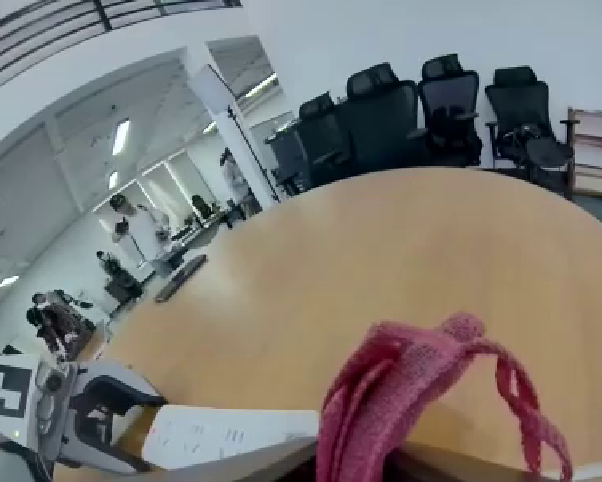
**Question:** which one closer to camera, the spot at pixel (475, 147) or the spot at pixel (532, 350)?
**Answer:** The spot at pixel (532, 350).

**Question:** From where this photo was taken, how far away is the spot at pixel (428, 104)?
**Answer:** 178 cm.

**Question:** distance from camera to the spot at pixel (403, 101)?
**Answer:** 154 cm.

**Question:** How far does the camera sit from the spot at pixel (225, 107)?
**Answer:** 223 cm.

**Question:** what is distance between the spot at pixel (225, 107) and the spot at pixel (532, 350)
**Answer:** 263 cm.

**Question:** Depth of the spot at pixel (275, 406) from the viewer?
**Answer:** 17 cm.

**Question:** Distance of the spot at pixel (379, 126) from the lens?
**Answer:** 171 cm.

